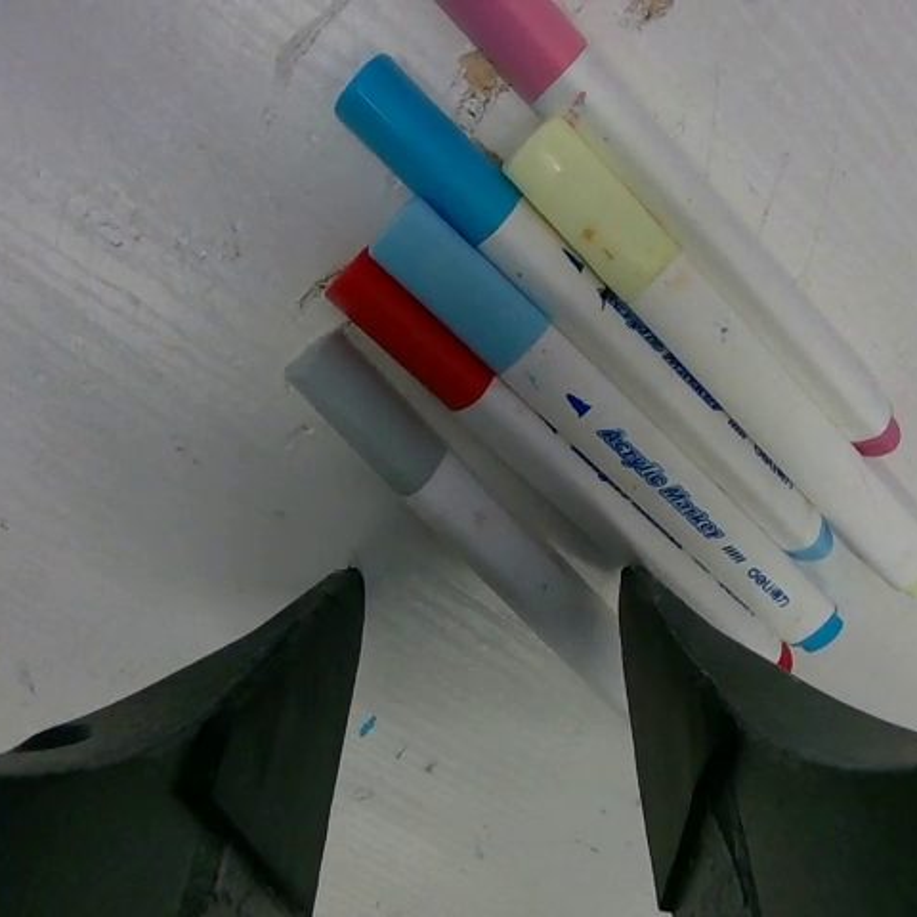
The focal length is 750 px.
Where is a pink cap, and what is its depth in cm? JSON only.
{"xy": [532, 39], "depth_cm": 11.5}
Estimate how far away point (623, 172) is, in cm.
11.9
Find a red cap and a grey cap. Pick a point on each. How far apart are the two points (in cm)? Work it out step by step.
Red cap: pixel (369, 297), depth ≈ 12.2 cm
Grey cap: pixel (331, 373), depth ≈ 13.3 cm
Offset across the image ≈ 1.5 cm
Depth offset = 13.3 - 12.2 = 1.1 cm
Straight-line distance = sqrt(offset across the image^2 + depth offset^2) = sqrt(1.5^2 + 1.1^2) = 1.9 cm
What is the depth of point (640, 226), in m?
0.122
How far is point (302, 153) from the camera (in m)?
0.121
